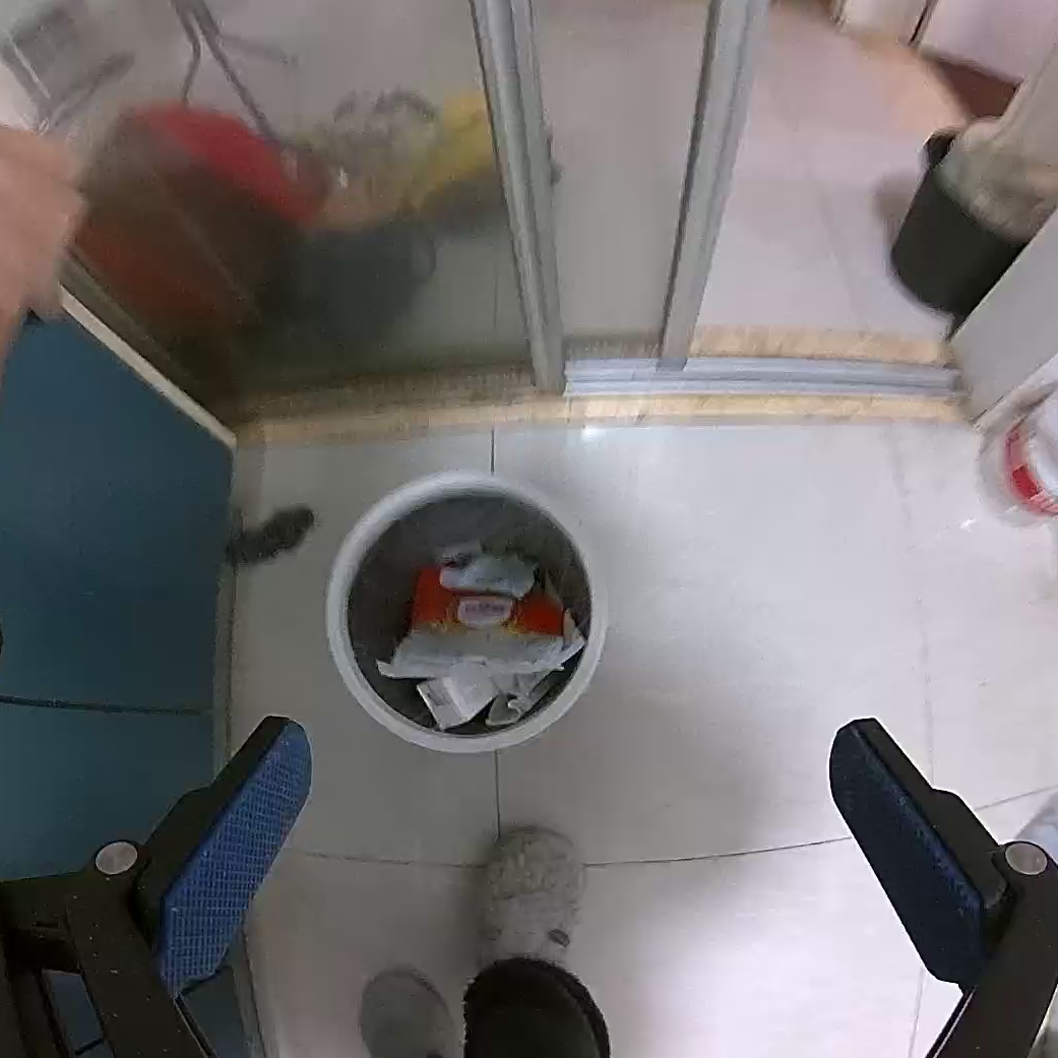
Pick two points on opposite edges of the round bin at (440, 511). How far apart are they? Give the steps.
Physical size ≈ 24.8 cm
Edges: (326, 612), (606, 612)
Size in pixels = 606 - 326 = 280 px
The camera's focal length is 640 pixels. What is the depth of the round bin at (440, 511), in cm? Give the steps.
Distance = focal length × physical size / size in pixels = 640 × 24.8 / 280 = 56.7 cm
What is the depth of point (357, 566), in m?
0.56
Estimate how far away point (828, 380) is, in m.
0.87
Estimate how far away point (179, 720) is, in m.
0.60
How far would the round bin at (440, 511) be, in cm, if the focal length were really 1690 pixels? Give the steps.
Distance = focal length × physical size / size in pixels = 1690 × 24.8 / 280 = 149.7 cm
